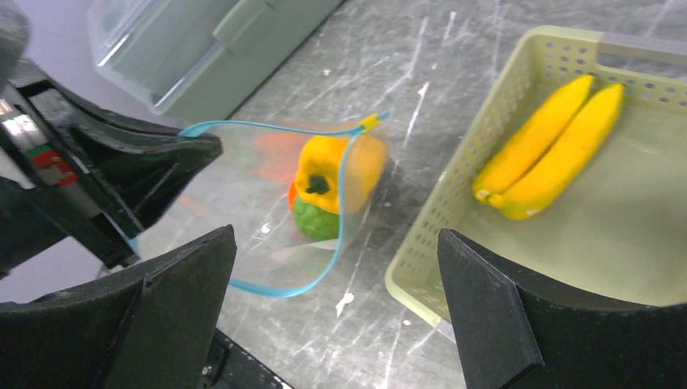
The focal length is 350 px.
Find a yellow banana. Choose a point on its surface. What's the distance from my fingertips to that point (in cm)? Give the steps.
Where the fingertips would meet: pixel (336, 237), depth ≈ 14.9 cm
Yellow banana: pixel (539, 186), depth ≈ 33.7 cm
Ahead = object depth - fingertip depth = 33.7 - 14.9 = 18.8 cm
Right of the fingertips ≈ 18.9 cm
Down from the fingertips ≈ -2.5 cm
Distance = √(ahead² + right² + down²) = √(18.8² + 18.9² + (-2.5)²) = 26.8 cm
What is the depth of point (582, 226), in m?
0.340
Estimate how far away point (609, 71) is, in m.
0.322
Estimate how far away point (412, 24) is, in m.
0.516
